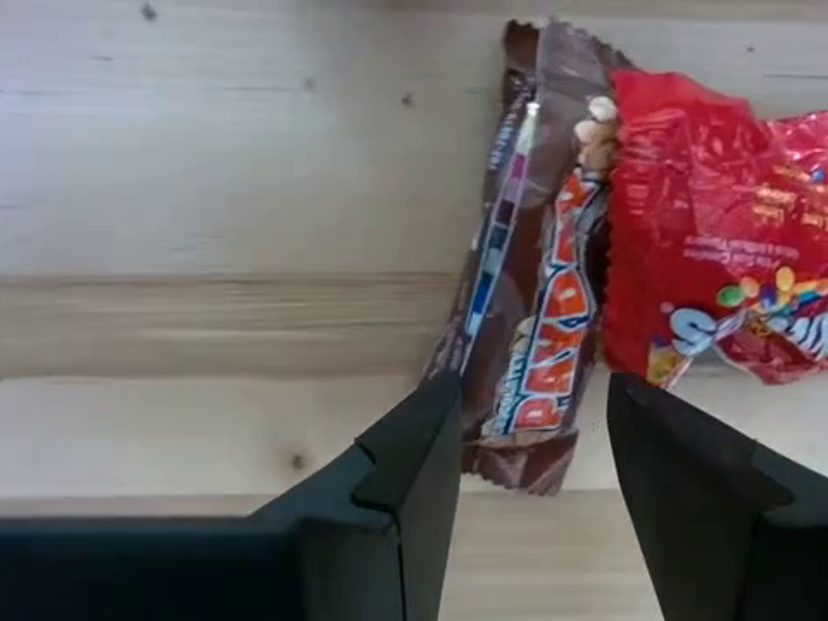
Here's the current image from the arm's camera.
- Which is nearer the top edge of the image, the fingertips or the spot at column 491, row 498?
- the fingertips
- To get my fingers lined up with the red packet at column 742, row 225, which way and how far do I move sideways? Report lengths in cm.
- 3.5 centimeters right
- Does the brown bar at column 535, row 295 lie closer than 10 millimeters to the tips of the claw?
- no
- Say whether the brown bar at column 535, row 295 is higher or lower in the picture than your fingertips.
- higher
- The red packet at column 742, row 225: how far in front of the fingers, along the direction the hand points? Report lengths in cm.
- 0.8 centimeters
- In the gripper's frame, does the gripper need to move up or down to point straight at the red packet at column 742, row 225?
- up
